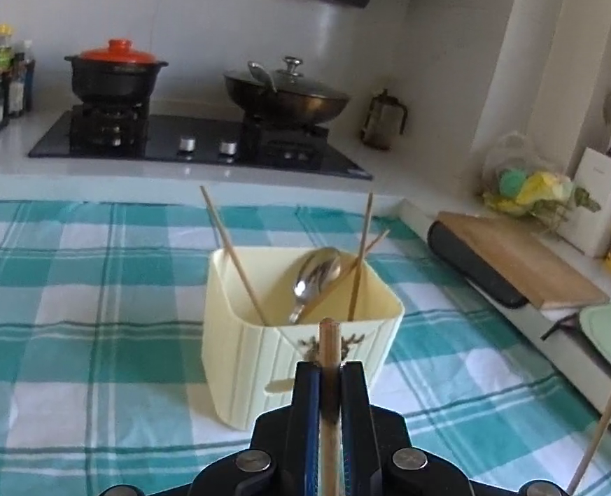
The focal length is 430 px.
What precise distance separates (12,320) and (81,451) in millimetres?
206

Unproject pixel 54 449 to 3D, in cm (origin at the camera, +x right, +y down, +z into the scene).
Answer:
(-21.7, 16.9, 29.5)

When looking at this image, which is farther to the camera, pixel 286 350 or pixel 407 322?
pixel 407 322

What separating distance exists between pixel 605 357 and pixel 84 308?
672 mm

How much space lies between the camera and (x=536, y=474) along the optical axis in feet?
1.213

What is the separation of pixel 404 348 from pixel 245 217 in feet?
1.278

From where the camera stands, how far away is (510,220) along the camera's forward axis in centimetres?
97.1

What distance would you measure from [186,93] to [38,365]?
3.373ft

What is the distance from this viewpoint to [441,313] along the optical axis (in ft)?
2.057

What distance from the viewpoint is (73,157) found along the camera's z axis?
0.737 meters

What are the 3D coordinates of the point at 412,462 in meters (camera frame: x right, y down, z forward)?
(0.020, 0.042, 0.075)

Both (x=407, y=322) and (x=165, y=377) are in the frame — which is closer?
(x=165, y=377)

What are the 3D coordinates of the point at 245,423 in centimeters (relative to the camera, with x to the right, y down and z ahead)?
(-5.6, 15.9, 36.9)

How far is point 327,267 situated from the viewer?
1.484ft

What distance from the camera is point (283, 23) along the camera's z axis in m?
1.202

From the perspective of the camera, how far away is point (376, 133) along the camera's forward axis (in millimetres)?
1352

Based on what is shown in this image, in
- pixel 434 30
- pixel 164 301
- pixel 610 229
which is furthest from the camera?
pixel 434 30

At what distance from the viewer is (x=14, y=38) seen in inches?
36.28

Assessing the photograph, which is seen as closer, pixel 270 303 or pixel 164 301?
pixel 270 303

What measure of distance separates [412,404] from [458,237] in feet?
1.304

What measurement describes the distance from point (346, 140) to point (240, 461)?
135.1 centimetres

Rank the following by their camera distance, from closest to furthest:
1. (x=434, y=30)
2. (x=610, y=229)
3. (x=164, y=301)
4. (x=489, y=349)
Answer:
1. (x=164, y=301)
2. (x=489, y=349)
3. (x=610, y=229)
4. (x=434, y=30)

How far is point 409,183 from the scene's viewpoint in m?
1.058
